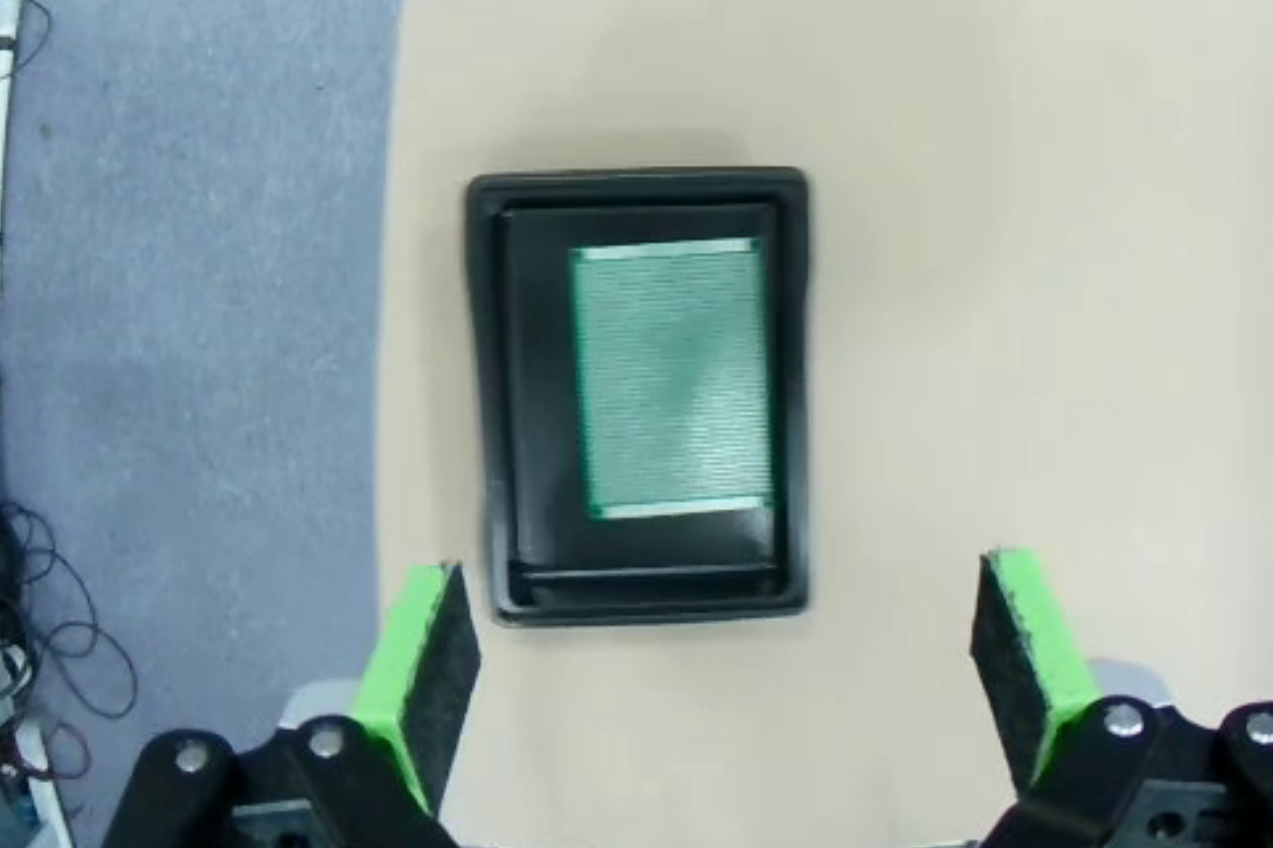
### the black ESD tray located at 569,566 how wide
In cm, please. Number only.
13.1

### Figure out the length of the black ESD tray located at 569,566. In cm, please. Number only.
18.7

